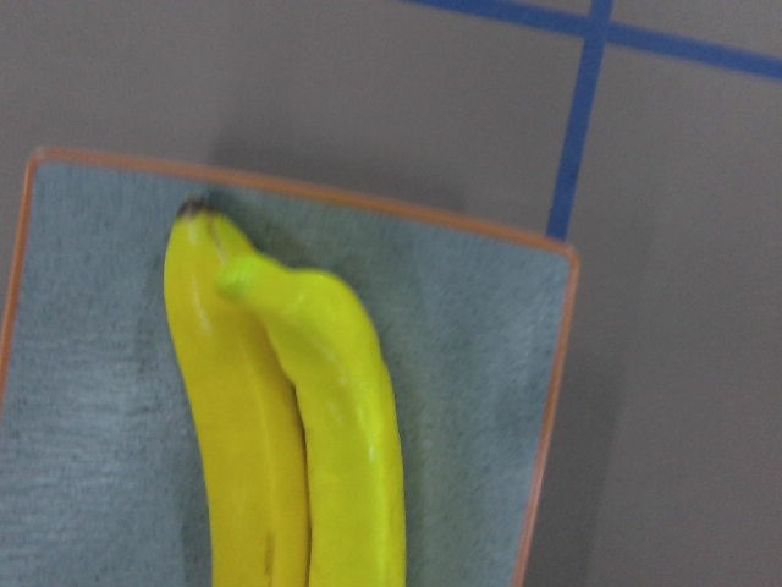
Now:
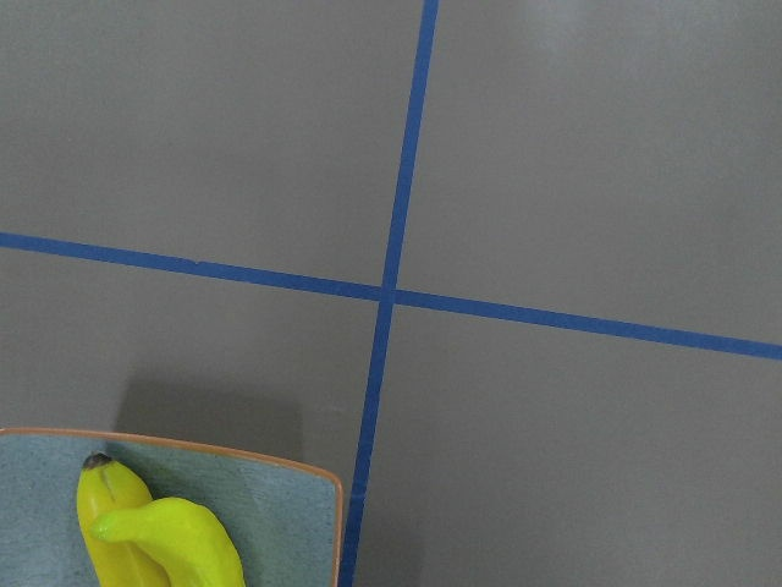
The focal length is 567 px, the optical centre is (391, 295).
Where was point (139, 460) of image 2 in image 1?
[253, 227]
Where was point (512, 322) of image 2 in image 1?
[772, 80]
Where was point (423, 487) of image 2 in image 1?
[631, 310]
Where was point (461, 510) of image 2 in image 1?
[682, 344]
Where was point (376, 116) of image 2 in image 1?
out of view
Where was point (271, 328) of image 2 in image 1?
[425, 73]
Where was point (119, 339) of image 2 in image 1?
[199, 80]
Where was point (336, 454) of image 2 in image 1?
hidden
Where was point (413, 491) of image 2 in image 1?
[617, 315]
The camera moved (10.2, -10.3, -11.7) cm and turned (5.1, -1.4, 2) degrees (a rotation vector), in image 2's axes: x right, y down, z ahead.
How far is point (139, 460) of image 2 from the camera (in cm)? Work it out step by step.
In image 1: (253, 227)
Lens distortion: small
With the camera's turn undone = (253, 227) rotated by (-5.1, 1.4, -2) degrees = (267, 283)
Shift in y = 283 - 460 = -177 px
Pixels from centre = 283 - 295 = -12 px
Depth = (focal length · move down - pixels from centre · move ahead) / shift = (567 · (-10.3) - (-12) · (-11.7)) / (-177) = (-5840.1 - 140.4) / (-177) = -5980.5 / (-177) = 33.8 cm
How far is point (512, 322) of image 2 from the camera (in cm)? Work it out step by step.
In image 1: (772, 80)
Lens distortion: small
With the camera's turn undone = (772, 80) rotated by (-5.1, 1.4, -2) degrees = (774, 120)
Shift in x = 774 - 512 = 262 px
Pixels from centre = 774 - 391 = 383 px
Depth = (focal length · move right - pixels from centre · move ahead) / shift = (567 · 10.2 - 383 · (-11.7)) / 262 = (5783.4 - (-4481.1)) / 262 = 10264.5 / 262 = 39.2 cm
